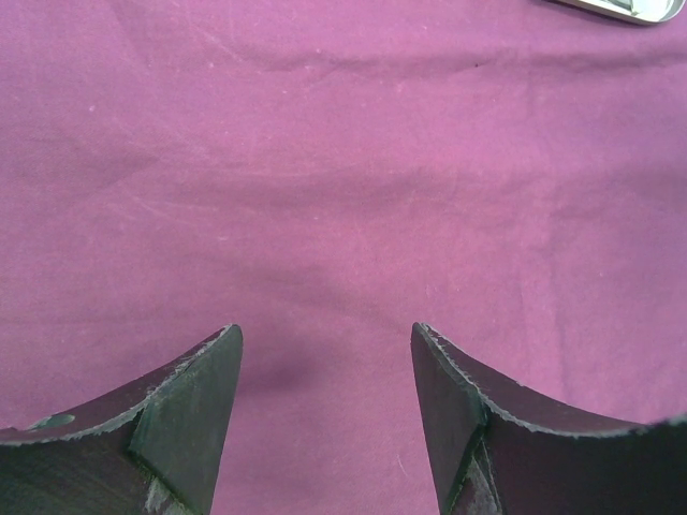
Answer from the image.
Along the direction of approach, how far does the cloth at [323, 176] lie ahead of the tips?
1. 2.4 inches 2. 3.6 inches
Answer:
2
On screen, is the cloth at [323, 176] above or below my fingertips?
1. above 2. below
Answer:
1
